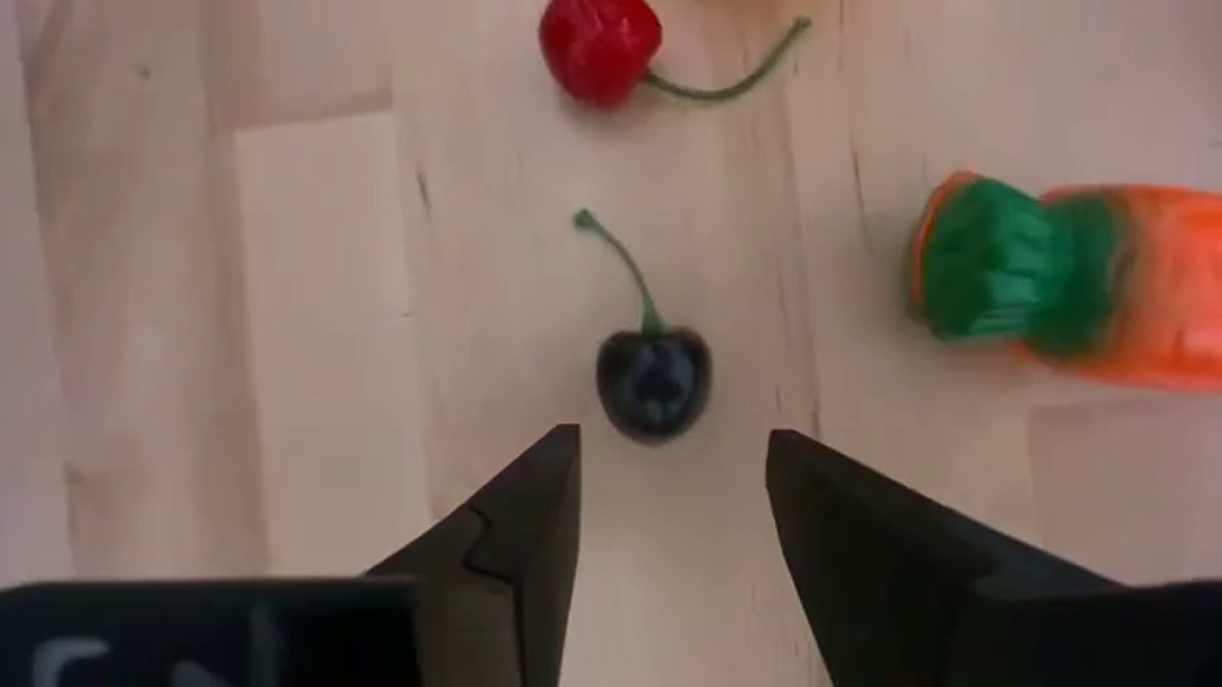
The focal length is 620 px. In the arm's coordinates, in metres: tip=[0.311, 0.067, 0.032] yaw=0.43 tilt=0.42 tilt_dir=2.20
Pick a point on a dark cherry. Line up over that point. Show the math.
Dark cherry: pixel (655, 361)
Where the gripper would land: (668, 442)
Offset right in the image ≈ -0.002 m
Offset up in the image ≈ 0.017 m
Image right, in the arm's axes = (cos(yaw), sin(yaw)) = (cos(0.43), sin(0.43)) = (0.909, 0.417)
Image up, in the arm's axes = (-sin(yaw), cos(yaw)) = (-0.417, 0.909)
Move = offset right * image right + offset up * image up = -0.002 * (0.909, 0.417) + 0.017 * (-0.417, 0.909) = (-0.009, 0.015) m
Goal = tip + move = (0.311, 0.067) + (-0.009, 0.015) = (0.302, 0.082) m
Distance to move = sqrt((-0.009)^2 + 0.015^2) = 0.017 m
Lined up before the move (within 0.02 m)? 0.017 < 0.02, so yes
